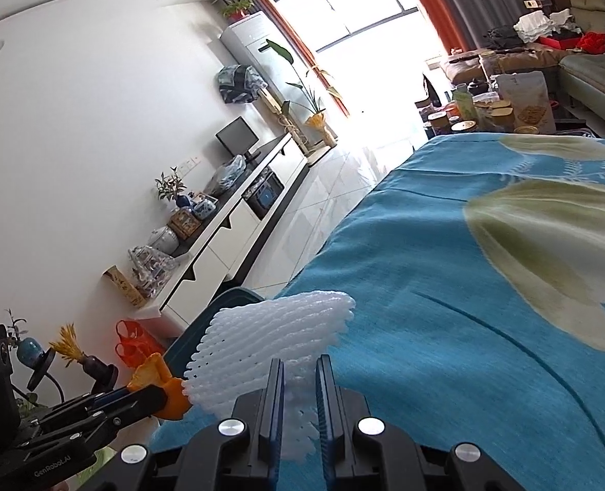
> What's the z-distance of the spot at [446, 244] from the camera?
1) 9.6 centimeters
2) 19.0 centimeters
2)
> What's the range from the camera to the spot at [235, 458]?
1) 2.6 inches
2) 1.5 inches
1)
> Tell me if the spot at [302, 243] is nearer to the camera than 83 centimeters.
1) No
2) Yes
1)
